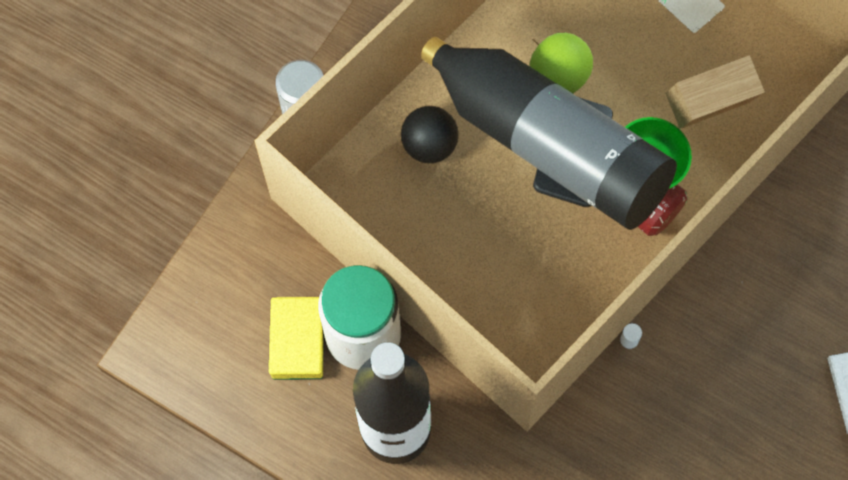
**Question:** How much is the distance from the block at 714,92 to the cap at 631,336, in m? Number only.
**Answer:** 0.28

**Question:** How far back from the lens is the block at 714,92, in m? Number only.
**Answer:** 1.66

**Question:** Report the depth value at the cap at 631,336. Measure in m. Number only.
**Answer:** 1.70

